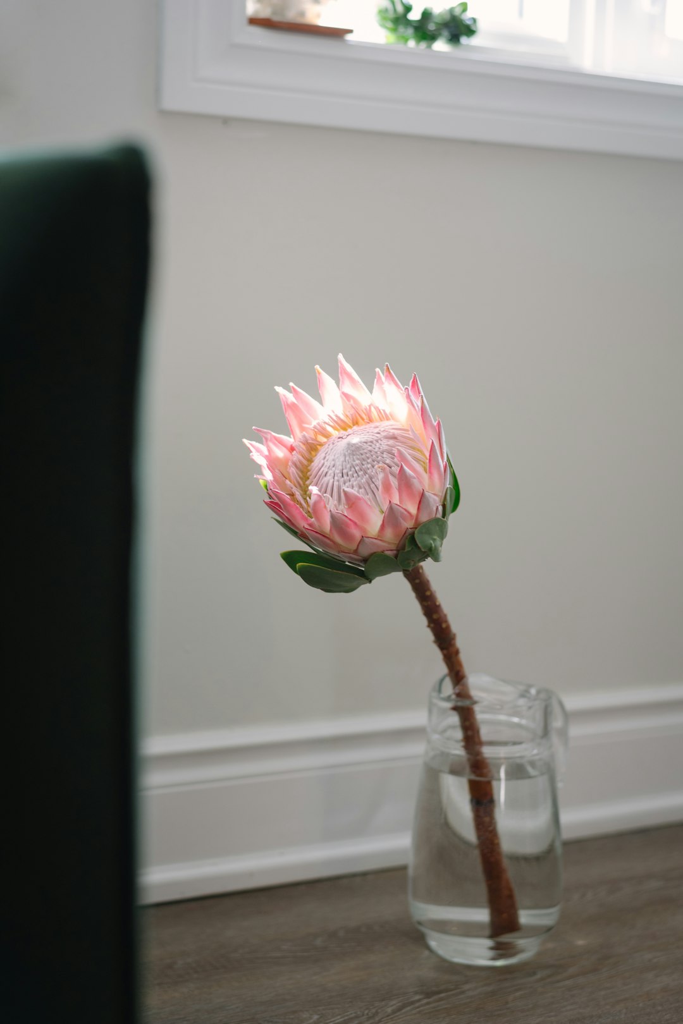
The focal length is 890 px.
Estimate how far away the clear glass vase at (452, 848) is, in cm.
90.6
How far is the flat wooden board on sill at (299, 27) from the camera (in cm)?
103.9
